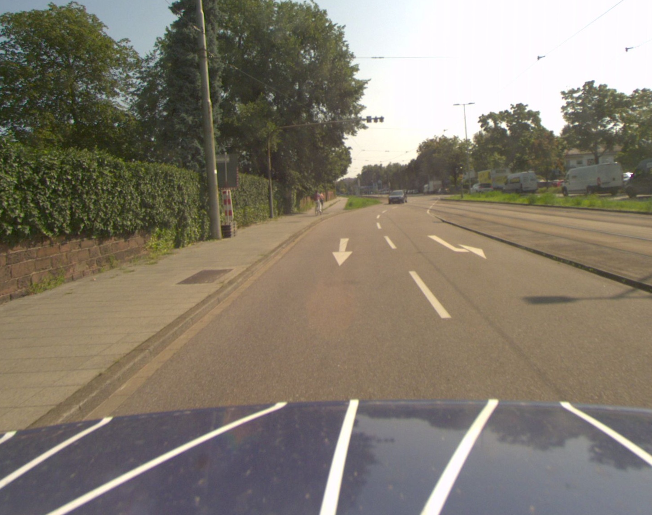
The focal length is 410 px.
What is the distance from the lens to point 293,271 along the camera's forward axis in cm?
898

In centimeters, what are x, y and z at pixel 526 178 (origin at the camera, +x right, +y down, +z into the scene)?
(2266, -882, 4390)

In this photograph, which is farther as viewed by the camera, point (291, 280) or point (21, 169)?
point (291, 280)

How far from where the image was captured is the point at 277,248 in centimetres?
1212

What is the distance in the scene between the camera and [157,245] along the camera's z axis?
1118 cm

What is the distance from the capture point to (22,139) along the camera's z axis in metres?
20.2

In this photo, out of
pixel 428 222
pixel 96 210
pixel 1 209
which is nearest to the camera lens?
pixel 1 209

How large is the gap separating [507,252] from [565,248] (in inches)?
51.6

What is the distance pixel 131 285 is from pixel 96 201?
5.85ft

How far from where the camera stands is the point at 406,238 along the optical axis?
12572mm

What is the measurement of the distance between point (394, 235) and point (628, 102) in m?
29.8

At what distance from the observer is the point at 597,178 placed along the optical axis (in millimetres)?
29573

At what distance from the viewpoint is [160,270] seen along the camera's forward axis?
954cm

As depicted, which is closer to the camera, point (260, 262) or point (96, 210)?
point (96, 210)

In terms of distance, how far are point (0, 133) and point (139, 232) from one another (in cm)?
1438

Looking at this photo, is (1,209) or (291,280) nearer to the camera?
(1,209)

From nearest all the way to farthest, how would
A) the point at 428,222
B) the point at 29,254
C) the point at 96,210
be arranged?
the point at 29,254 < the point at 96,210 < the point at 428,222

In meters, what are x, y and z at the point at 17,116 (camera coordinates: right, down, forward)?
(-14.75, -6.87, 20.09)

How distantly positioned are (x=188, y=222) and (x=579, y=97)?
120ft

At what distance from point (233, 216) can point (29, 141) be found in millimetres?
11591

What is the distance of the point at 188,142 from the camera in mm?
17935

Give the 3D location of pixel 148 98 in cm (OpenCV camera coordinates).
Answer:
(-1054, -956, 2422)

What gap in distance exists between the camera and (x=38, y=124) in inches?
834
